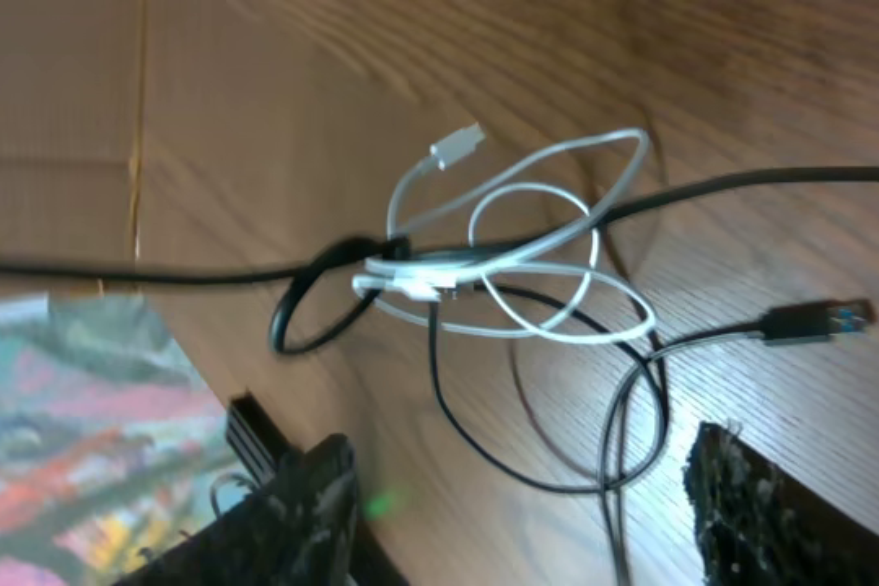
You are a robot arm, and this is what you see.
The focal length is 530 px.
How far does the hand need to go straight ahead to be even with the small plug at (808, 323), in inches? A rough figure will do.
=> about 5 in
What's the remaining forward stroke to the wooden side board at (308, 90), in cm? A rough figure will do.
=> about 40 cm
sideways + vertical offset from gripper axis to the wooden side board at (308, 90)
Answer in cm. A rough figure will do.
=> left 17 cm; up 4 cm
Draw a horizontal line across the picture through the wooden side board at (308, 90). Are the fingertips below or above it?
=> below
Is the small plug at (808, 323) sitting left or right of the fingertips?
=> right
